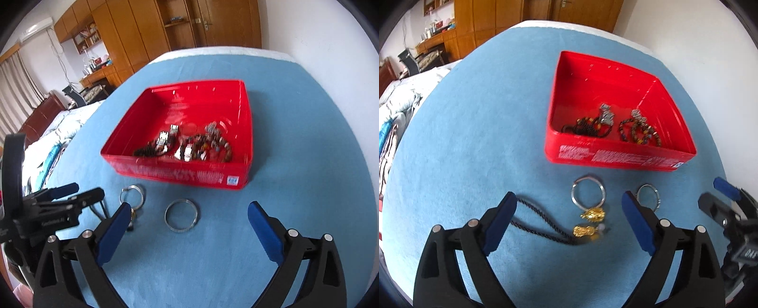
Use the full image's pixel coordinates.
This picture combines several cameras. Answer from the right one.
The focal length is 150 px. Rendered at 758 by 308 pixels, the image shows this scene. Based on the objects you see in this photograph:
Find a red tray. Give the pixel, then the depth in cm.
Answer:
(616, 158), 18.1 cm

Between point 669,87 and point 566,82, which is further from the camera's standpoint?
point 669,87

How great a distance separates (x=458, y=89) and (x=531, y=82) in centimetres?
18.3

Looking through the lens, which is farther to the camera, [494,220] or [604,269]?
[604,269]

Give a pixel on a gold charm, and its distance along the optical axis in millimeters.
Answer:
[584, 231], 159 millimeters

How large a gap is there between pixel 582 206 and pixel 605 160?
0.219 feet

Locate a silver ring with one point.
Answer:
(588, 192)

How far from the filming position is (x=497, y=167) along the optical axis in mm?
182

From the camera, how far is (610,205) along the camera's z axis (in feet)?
0.602

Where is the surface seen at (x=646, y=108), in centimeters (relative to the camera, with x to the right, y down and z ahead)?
(18.8, -11.3, 30.4)

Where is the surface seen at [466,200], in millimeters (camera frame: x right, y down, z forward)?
(-136, 60, 151)

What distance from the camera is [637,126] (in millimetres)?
257

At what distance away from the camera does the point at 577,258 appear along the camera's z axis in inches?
5.66

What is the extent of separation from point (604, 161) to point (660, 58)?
110.1cm

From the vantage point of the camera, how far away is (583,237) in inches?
6.16

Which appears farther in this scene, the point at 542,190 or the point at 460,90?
the point at 460,90

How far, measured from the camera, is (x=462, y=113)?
0.702 feet

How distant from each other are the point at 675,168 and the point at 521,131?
0.276m

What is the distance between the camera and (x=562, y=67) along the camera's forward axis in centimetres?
27.6

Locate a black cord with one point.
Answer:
[535,220]

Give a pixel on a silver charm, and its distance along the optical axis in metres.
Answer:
[606, 117], 0.225 metres

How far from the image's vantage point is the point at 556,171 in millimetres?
194

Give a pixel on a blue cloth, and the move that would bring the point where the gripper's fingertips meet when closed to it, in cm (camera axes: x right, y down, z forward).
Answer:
(478, 132), offset (-14.5, -7.1, 7.0)
